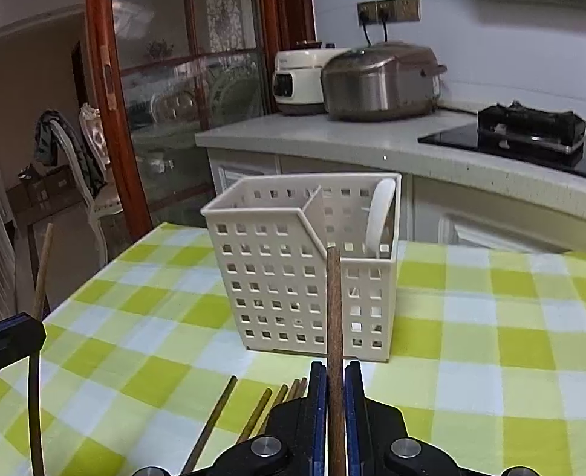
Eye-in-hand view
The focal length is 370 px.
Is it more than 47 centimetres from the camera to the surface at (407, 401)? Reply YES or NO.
NO
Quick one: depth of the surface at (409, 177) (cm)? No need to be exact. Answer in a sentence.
The camera sees the surface at (409, 177) at a depth of 64 centimetres.
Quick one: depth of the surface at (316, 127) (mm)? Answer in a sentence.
The range from the camera to the surface at (316, 127) is 940 millimetres.
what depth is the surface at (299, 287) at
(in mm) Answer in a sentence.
Looking through the camera, the surface at (299, 287) is about 293 millimetres away.
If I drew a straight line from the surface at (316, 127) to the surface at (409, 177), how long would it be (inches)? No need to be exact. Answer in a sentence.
The distance from the surface at (316, 127) to the surface at (409, 177) is 15 inches.
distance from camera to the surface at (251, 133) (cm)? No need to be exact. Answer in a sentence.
Measured from the camera, the surface at (251, 133) is 100 centimetres away.
